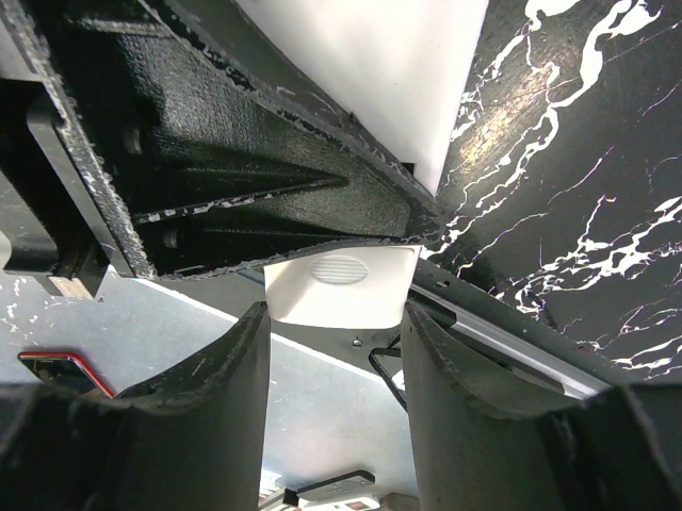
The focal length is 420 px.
Of the spot at pixel (35, 359) and the spot at pixel (68, 231), the more remote from the camera is the spot at pixel (35, 359).
In camera coordinates, the spot at pixel (120, 175) has a depth of 0.082 m.
Going straight from the spot at pixel (35, 359) to the spot at pixel (68, 231) covers 0.513 m.
The distance from the camera to the spot at pixel (208, 302) comes out to 0.400 m.
